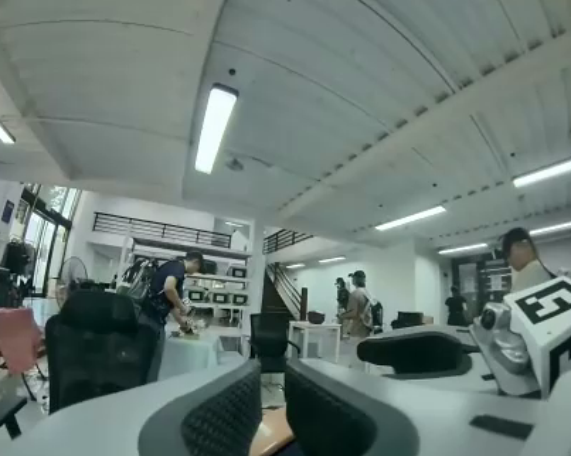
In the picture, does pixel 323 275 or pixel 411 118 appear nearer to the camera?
pixel 411 118

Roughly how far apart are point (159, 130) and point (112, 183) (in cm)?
162.0

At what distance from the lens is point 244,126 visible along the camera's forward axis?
7.034 ft

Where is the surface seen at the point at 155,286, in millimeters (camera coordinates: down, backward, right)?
(465, -1542, -1081)

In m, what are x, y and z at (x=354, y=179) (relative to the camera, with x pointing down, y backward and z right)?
(-0.648, -2.745, 0.901)

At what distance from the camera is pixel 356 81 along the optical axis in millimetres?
1591

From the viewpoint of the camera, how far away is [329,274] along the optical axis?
5.477 metres

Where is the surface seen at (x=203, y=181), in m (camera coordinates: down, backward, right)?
(-0.732, -3.168, -1.253)

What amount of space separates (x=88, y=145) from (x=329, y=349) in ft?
16.613

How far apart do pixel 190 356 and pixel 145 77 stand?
8.483 ft

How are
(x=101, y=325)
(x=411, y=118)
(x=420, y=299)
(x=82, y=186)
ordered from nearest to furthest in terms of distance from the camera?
(x=101, y=325), (x=411, y=118), (x=82, y=186), (x=420, y=299)

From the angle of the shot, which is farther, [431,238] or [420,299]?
[431,238]

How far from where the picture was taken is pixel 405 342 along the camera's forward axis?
163 mm

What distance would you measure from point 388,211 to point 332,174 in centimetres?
162.1

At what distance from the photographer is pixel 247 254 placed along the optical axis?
11.198 ft

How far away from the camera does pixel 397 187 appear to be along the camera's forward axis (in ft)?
10.004

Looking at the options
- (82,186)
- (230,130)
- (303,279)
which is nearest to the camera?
(230,130)

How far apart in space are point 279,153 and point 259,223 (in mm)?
1636

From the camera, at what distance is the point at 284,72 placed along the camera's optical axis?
156.3cm

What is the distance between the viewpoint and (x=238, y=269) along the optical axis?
320.6 cm

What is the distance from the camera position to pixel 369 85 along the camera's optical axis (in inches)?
63.36

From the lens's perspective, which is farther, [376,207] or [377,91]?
[376,207]

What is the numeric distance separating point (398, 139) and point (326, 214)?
7.443ft
